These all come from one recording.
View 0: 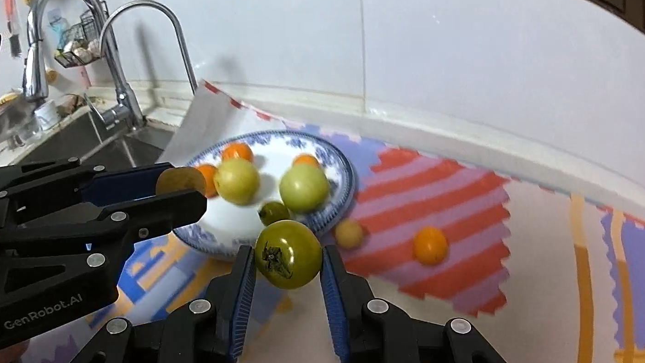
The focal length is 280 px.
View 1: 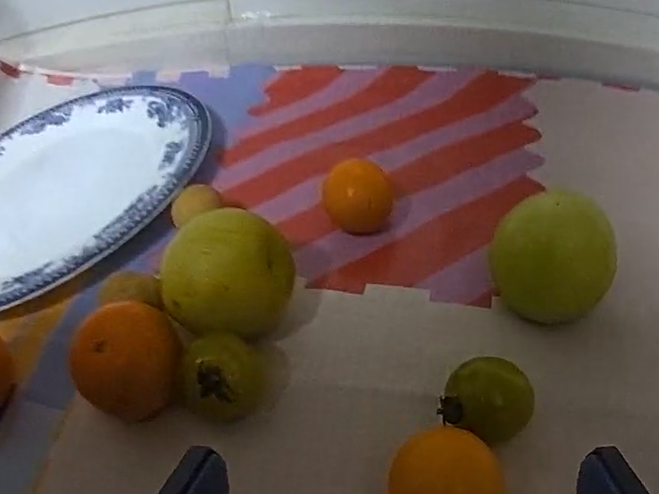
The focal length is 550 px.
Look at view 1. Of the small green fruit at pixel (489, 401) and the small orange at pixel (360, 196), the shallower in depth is the small green fruit.
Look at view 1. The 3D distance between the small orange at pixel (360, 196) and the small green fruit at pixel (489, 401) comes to 0.109 m.
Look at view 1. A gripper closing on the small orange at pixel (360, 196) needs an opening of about 0.034 m.
